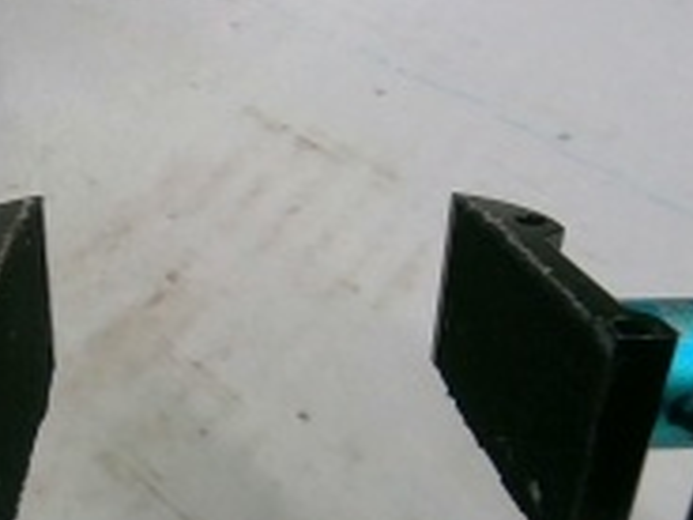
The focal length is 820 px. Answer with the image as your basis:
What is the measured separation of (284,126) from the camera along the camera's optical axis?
8.98 inches

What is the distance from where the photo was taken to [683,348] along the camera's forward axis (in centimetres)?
8.8

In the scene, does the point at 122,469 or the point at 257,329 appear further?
the point at 257,329

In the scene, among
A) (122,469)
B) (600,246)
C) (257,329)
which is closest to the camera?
(122,469)

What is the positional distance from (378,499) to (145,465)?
0.159ft

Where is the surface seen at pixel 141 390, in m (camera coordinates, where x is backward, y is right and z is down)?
(-0.177, -0.046, 0.029)

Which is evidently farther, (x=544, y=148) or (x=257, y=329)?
(x=544, y=148)

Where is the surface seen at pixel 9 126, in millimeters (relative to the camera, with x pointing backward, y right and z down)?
(-224, -96, -39)

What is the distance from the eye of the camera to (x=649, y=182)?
0.730 feet

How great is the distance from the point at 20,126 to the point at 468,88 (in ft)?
0.415

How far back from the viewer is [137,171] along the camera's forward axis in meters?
0.216

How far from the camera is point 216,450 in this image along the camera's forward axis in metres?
0.170

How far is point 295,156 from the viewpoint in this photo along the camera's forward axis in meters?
0.222

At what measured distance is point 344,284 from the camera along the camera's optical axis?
7.79 inches

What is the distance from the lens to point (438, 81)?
0.792ft

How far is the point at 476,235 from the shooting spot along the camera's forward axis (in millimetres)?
103

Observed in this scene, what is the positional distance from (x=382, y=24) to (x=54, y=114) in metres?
0.101

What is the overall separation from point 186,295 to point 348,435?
0.167 feet

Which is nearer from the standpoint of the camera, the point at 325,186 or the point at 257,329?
the point at 257,329

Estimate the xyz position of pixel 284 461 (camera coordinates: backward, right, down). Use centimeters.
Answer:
(-17.0, -1.3, 4.2)

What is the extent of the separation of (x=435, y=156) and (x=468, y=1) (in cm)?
6.5

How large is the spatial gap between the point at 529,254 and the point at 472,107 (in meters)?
0.147

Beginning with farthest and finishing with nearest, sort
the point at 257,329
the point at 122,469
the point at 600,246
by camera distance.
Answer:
the point at 600,246
the point at 257,329
the point at 122,469
